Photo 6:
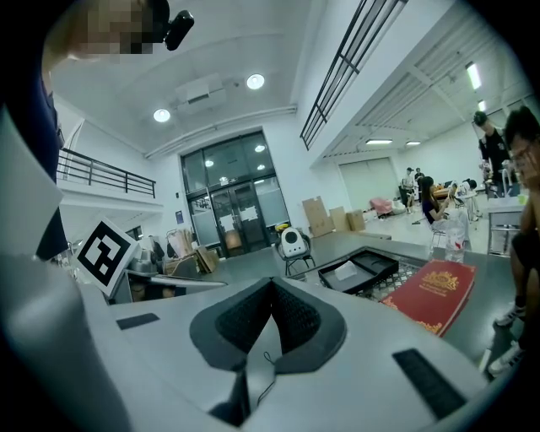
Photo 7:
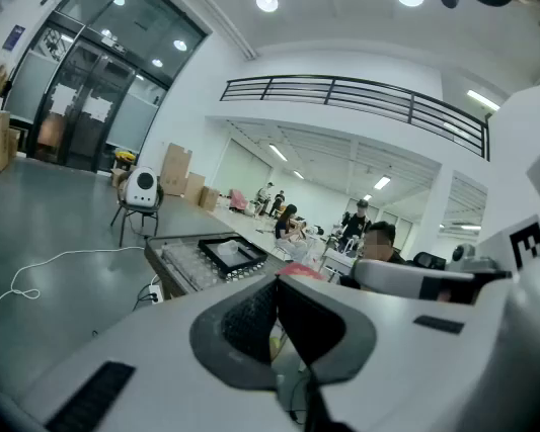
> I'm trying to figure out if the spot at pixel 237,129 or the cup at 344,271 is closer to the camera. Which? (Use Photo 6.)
The cup at 344,271
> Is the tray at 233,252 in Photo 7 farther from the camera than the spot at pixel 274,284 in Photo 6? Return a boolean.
True
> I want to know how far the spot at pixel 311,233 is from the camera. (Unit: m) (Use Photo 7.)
Approx. 3.79m
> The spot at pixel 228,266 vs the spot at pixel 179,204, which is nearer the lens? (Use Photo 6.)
The spot at pixel 228,266
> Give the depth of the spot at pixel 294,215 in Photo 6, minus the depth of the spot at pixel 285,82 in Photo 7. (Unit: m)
1.48m
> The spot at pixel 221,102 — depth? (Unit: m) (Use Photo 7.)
Approx. 3.42m
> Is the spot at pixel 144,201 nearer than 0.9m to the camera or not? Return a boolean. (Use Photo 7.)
False
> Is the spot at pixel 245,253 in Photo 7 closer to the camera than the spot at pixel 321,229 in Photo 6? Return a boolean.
True
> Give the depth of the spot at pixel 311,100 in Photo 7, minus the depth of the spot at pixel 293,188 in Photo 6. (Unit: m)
-1.76m
